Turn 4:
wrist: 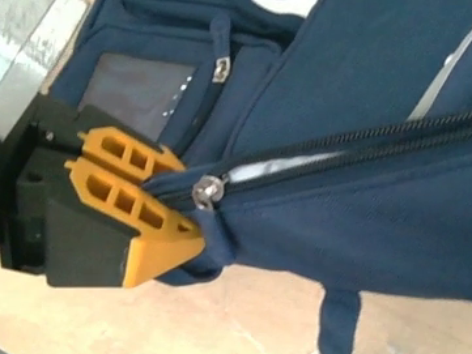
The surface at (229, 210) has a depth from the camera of 0.208 metres.
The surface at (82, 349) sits 0.388 metres from the camera.
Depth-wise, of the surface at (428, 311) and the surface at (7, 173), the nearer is the surface at (7, 173).
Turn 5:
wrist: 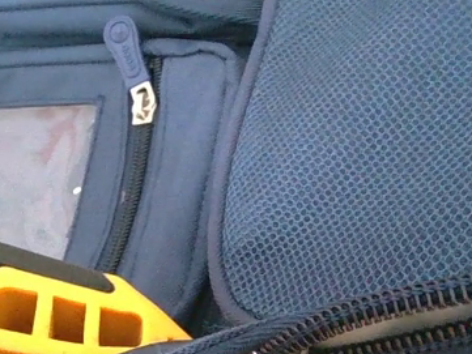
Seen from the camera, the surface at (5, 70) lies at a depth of 0.240 metres.
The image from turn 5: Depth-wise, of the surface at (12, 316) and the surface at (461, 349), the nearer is the surface at (461, 349).
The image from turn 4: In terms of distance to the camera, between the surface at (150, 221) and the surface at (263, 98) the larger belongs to the surface at (263, 98).
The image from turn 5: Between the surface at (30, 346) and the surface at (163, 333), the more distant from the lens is the surface at (163, 333).
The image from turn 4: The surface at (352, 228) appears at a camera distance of 0.196 metres.
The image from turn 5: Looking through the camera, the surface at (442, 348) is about 0.084 metres away.
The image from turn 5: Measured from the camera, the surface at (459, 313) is 0.079 metres away.
